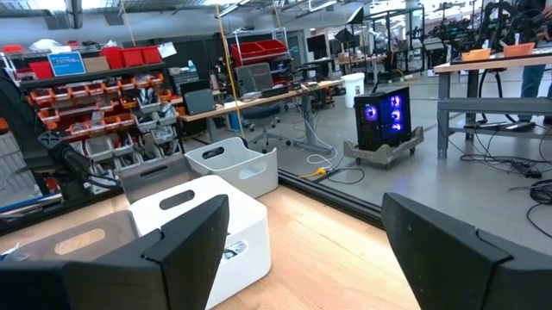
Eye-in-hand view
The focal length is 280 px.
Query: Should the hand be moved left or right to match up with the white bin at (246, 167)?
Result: left
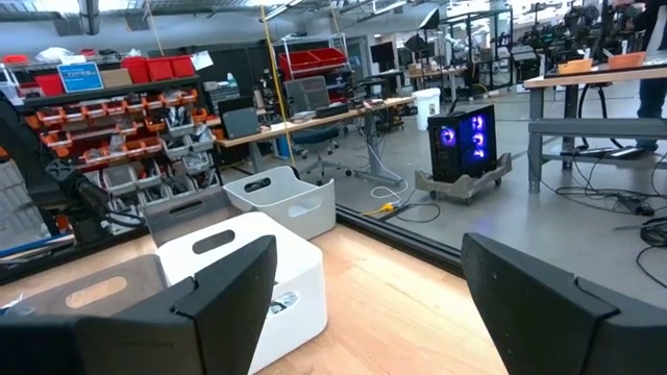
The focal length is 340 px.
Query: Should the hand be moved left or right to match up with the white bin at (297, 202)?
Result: left
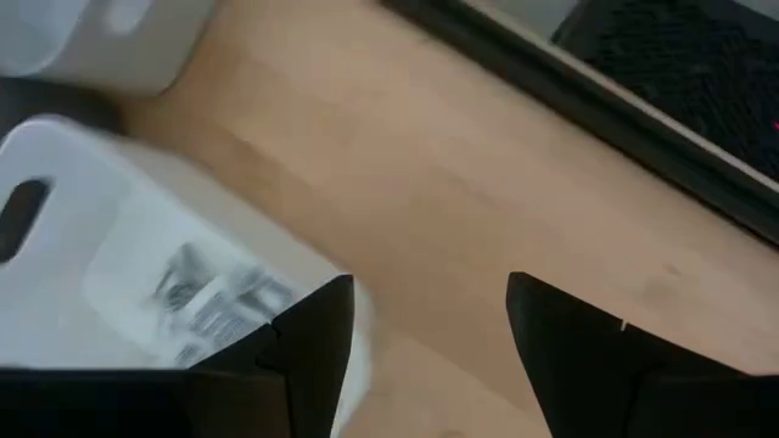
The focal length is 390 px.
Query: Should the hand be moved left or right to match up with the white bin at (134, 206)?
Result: left
